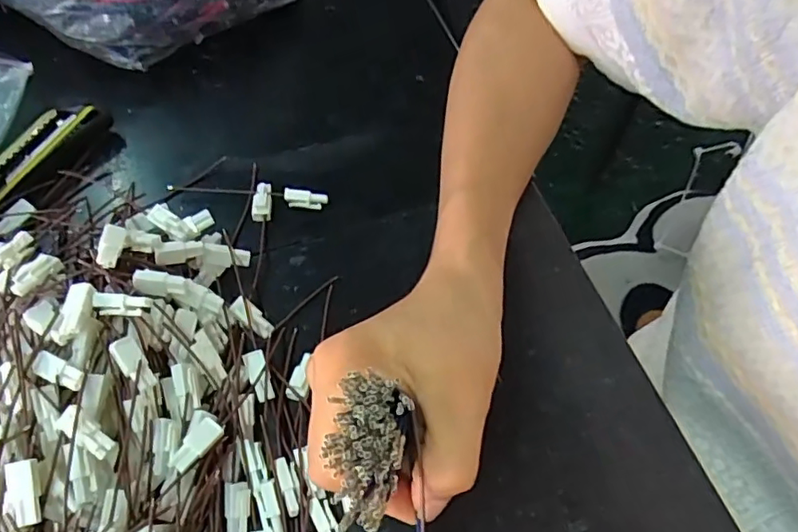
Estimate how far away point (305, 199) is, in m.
0.33
